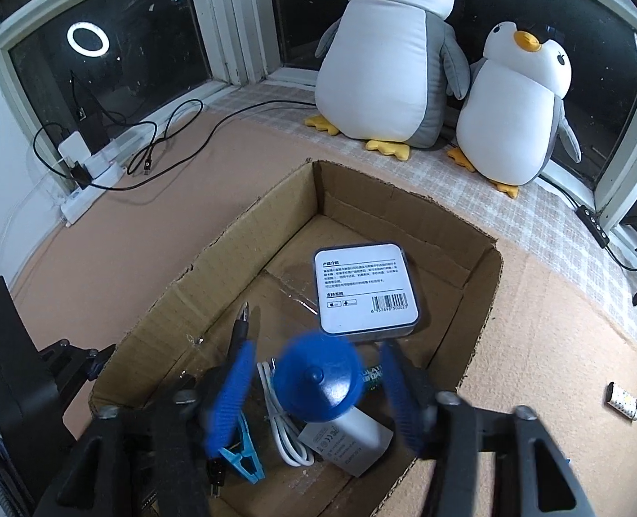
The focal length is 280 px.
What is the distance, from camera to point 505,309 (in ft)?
0.66

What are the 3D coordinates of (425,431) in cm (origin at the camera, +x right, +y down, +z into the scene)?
(3.0, 4.8, 6.3)

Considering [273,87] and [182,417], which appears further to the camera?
[273,87]

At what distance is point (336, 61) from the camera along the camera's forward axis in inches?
11.02

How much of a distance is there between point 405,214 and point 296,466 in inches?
7.77

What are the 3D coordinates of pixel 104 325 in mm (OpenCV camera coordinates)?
(-219, 65, 215)

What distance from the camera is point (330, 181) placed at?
232 mm

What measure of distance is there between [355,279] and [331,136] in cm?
24.3

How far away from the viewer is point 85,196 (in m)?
0.31

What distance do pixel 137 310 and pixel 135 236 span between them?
0.10 m

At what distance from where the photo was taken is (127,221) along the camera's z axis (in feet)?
0.96

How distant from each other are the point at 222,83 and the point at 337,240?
0.49 meters

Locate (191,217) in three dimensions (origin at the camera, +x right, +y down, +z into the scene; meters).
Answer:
(-0.139, -0.046, 0.282)

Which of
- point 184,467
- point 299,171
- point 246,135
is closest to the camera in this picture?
point 184,467

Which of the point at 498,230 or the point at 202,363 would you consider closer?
the point at 202,363

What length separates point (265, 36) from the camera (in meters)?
0.42

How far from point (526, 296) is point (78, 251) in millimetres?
530

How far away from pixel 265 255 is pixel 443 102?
276 mm

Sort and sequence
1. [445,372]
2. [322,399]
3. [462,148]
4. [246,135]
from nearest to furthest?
1. [322,399]
2. [445,372]
3. [462,148]
4. [246,135]

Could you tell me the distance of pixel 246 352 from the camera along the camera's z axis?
0.347ft

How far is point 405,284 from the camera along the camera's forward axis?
0.18m

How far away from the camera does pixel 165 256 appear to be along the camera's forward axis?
255 mm

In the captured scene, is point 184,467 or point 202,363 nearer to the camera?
point 184,467
